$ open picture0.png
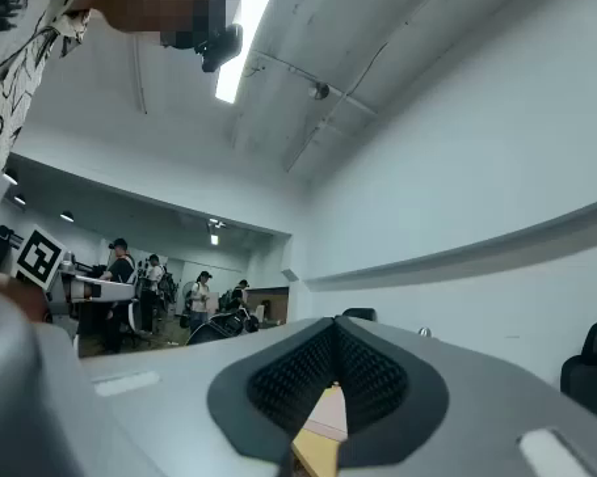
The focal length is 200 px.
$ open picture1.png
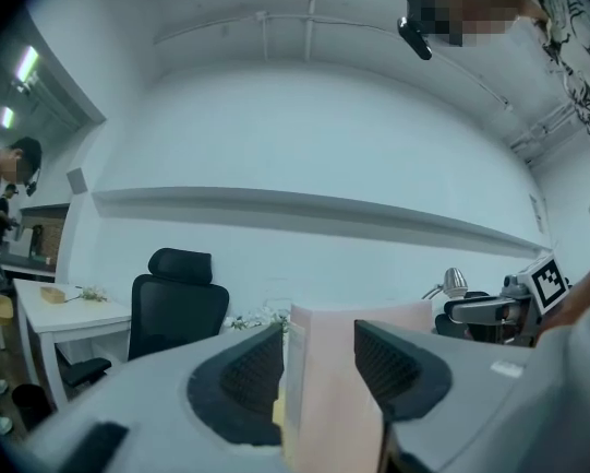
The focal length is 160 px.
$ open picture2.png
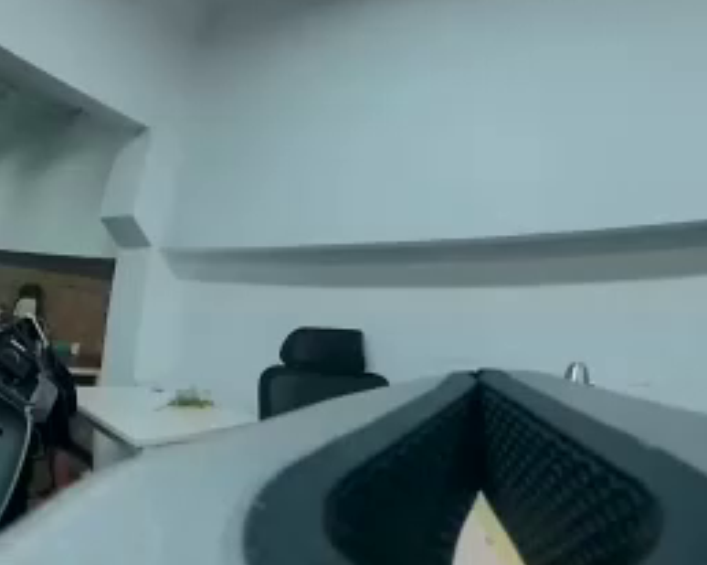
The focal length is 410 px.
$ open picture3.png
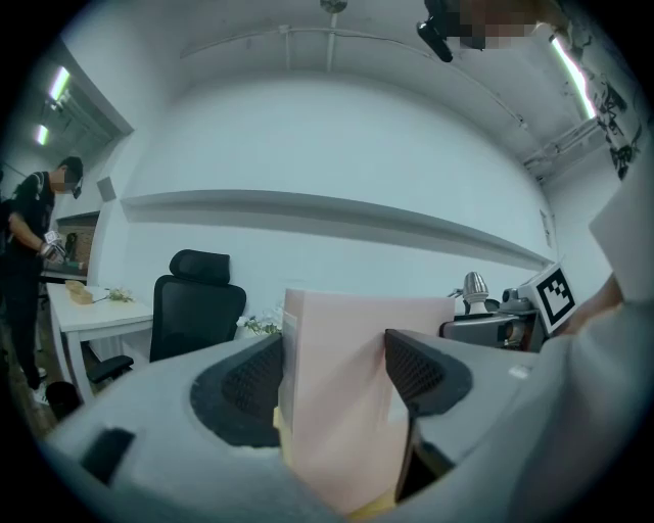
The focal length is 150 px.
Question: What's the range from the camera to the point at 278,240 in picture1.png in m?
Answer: 0.90

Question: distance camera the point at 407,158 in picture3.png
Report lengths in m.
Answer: 0.82

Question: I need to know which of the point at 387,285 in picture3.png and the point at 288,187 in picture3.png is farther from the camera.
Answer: point at 387,285 in picture3.png

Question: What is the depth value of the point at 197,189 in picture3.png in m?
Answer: 0.67

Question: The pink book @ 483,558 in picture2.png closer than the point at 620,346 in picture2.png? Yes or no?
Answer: Yes.

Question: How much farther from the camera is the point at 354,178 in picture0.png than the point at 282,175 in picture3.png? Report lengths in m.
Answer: 1.23

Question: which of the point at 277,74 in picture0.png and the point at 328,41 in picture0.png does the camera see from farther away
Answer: point at 277,74 in picture0.png

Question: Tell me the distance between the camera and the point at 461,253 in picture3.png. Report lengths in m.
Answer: 0.93

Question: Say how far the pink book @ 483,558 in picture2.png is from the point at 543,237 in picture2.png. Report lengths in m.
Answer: 0.94

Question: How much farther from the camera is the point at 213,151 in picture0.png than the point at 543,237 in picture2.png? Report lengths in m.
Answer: 1.47

